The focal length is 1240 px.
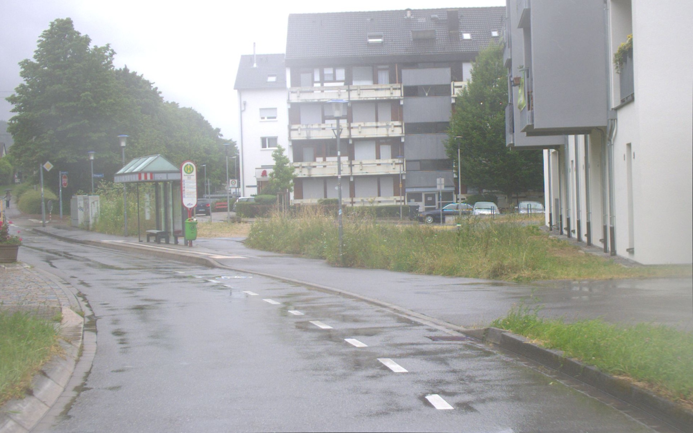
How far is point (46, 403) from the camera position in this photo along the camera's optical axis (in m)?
9.34

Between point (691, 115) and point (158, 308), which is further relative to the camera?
point (158, 308)

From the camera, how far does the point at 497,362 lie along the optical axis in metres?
11.7

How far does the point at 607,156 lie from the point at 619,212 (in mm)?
2933

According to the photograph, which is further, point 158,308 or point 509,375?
point 158,308

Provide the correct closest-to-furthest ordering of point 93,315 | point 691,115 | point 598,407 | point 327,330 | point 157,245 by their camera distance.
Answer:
point 598,407, point 327,330, point 93,315, point 691,115, point 157,245

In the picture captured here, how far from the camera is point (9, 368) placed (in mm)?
9542

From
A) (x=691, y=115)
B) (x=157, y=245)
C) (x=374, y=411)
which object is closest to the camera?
(x=374, y=411)

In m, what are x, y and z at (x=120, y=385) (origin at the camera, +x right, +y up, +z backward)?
(-1.96, -1.50, -10.81)

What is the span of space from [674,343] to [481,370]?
71.8 inches

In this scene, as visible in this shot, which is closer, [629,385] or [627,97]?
[629,385]

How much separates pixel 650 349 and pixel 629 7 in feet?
67.6

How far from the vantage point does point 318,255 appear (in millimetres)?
33713

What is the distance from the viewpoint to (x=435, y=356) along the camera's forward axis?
12013mm

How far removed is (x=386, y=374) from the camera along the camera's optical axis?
427 inches

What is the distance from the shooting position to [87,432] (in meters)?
8.56

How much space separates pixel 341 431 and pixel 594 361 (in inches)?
117

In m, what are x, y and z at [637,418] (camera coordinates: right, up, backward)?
(2.19, -1.53, -9.23)

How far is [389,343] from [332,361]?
1.51m

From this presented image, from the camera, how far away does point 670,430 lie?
27.2 ft

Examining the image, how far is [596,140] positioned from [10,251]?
16.5 meters

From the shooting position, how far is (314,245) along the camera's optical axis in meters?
36.2

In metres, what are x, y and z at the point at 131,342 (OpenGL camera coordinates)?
(-2.41, -1.47, -14.03)
